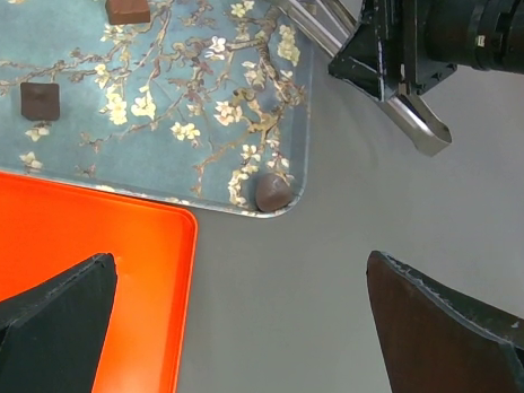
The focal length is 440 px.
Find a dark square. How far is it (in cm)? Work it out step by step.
Pixel: (40, 99)
Endpoints: (40, 84), (40, 121)
Apparent size = 121 - 84 = 37 px
True size ≈ 2.8 cm
Distance = focal length * true size / apparent size = 440 * 2.8 / 37 = 33.3 cm
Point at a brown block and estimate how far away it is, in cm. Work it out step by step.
Pixel: (128, 9)
Endpoints: (106, 11), (149, 8)
Apparent size = sqrt((149 - 106)^2 + (11 - 8)^2) = 43 px
True size ≈ 3.6 cm
Distance = focal length * true size / apparent size = 440 * 3.6 / 43 = 36.8 cm
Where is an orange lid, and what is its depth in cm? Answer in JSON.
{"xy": [17, 251], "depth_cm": 31.5}
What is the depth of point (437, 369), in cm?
9.5
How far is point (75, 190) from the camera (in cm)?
33.2
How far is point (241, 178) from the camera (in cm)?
38.4
